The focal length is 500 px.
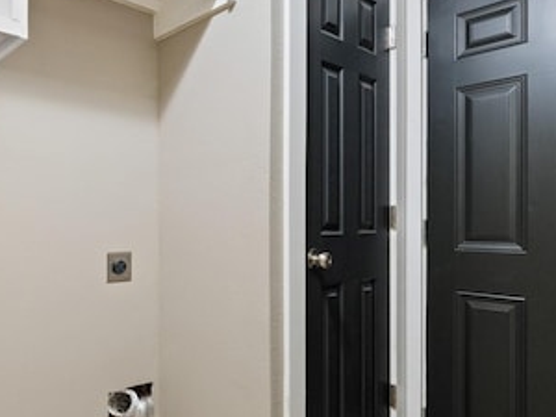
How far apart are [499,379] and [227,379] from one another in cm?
100

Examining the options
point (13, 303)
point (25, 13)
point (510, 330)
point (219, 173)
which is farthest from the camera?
point (510, 330)

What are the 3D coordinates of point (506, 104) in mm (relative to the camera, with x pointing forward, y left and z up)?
(2019, -760, 362)

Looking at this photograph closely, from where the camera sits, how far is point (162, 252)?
74.2 inches

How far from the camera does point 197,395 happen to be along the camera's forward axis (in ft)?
5.80

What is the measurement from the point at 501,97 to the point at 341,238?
76cm

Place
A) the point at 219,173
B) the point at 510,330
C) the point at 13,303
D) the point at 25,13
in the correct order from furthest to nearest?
1. the point at 510,330
2. the point at 219,173
3. the point at 13,303
4. the point at 25,13

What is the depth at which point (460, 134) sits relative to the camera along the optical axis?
210 cm

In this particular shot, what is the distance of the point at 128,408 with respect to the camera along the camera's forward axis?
178 cm

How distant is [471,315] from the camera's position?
2.09 meters

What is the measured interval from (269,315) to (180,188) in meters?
0.58

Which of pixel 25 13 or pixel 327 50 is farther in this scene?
pixel 327 50

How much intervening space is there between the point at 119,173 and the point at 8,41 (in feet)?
2.32

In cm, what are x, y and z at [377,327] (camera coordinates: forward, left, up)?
(207, -35, -46)

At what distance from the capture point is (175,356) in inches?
72.6

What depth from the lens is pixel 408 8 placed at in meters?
2.19

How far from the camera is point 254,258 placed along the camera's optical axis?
1.60 m

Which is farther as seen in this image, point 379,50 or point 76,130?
point 379,50

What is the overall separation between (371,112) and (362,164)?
0.69 ft

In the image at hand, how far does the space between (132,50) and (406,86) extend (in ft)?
3.60

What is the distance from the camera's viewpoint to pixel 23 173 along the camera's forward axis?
147 centimetres

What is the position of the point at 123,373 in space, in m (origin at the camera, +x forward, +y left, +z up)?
(1.77, 0.59, -0.63)

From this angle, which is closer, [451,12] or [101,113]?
[101,113]
